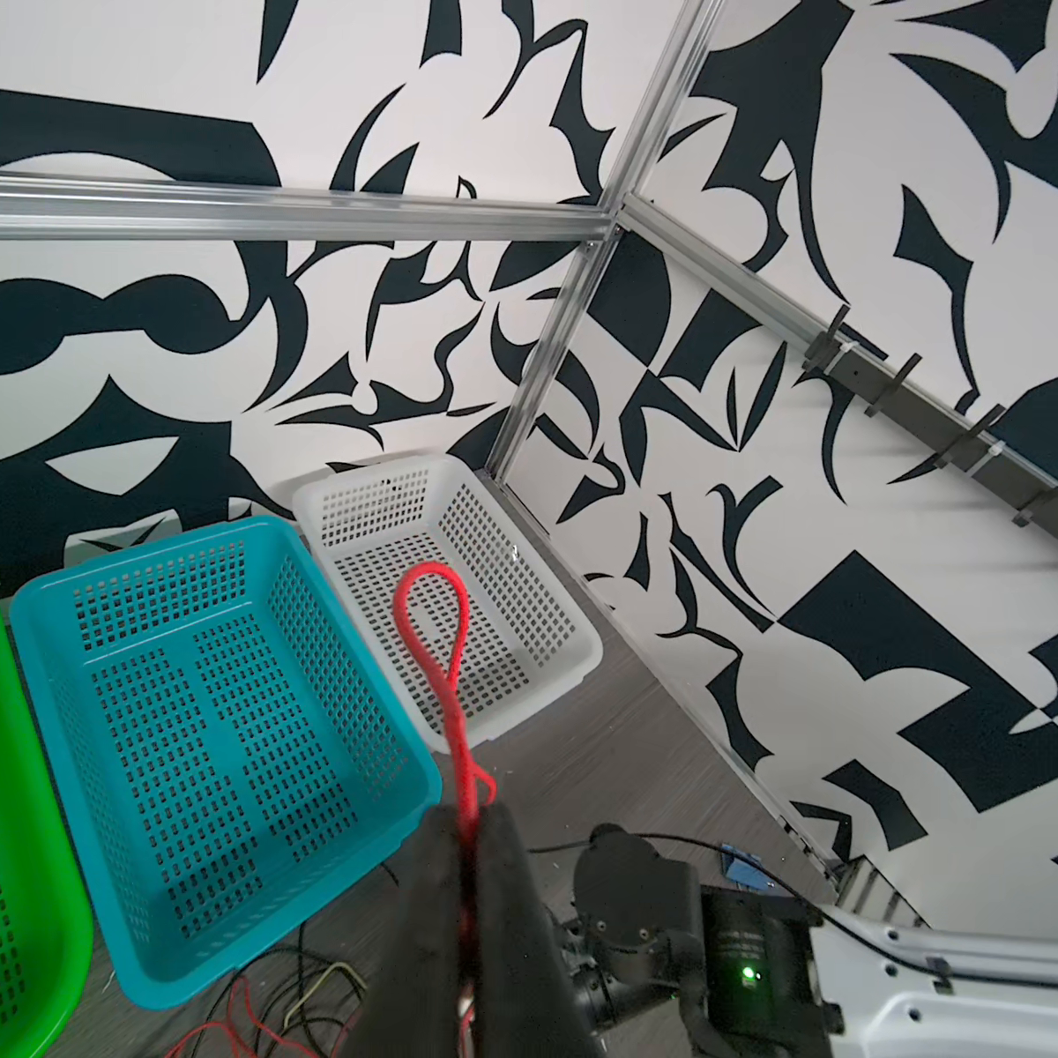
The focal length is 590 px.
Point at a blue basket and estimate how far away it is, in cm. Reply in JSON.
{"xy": [242, 765], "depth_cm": 58.1}
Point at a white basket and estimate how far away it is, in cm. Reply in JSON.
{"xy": [390, 516], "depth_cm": 83.2}
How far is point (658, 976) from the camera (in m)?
0.343
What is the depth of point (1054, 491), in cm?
51.8
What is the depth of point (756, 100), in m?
0.636
